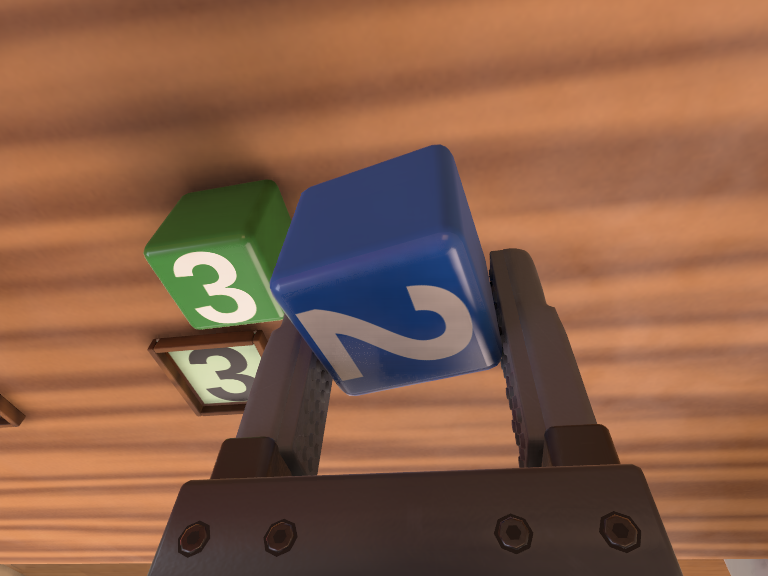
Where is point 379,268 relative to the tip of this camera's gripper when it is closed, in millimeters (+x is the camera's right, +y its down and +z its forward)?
(-9, -2, -46)

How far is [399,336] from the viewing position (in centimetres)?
9.6

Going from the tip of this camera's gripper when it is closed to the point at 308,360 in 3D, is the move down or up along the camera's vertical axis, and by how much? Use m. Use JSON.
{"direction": "down", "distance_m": 0.018}

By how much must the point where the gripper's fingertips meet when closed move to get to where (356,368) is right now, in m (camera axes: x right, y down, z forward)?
(-0.014, 0.020, -0.027)

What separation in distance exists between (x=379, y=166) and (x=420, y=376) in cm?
4.9

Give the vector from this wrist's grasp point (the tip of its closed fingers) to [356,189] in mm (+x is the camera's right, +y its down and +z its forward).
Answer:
(-14, -20, -26)

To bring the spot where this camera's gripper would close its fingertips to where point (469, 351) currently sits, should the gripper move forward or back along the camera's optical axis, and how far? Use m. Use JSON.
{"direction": "back", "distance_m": 0.033}

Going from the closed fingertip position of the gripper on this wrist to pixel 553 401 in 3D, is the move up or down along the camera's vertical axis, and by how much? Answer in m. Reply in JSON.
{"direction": "down", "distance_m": 0.022}

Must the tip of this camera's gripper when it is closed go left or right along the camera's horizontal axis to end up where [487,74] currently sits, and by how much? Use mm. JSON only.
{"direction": "right", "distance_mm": 25}

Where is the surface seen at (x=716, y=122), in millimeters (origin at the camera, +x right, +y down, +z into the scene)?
(110, -55, 154)

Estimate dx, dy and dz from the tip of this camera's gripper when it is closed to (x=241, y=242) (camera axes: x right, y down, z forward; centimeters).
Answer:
(-5.3, -1.3, 1.6)

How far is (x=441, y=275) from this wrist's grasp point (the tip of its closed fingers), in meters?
0.05

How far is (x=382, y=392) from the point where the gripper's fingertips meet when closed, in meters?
0.14

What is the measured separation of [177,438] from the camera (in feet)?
1.00

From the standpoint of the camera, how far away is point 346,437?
11.55 inches

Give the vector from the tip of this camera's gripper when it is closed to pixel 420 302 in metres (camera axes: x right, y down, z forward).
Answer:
(-0.001, 0.005, -0.041)

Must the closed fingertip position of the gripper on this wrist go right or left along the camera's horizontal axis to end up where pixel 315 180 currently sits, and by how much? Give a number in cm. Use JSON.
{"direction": "left", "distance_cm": 3.4}

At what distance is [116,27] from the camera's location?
5.65 inches

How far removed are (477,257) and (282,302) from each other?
0.04 meters

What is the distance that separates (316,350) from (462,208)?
0.141ft
